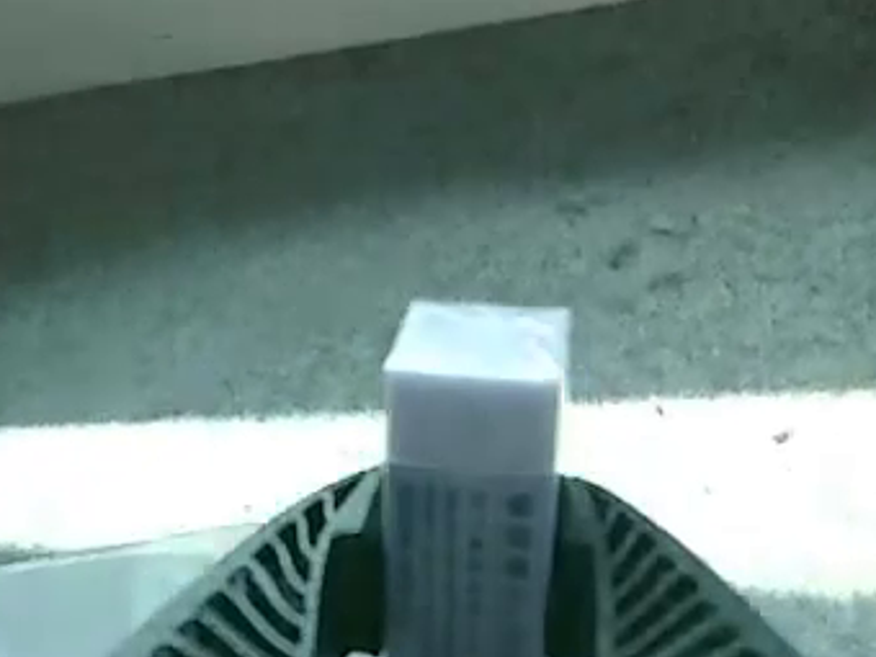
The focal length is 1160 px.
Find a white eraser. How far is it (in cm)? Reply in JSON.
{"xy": [447, 562], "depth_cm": 11.6}
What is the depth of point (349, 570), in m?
0.116
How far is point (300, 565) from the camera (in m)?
0.113
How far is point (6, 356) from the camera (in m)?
0.503
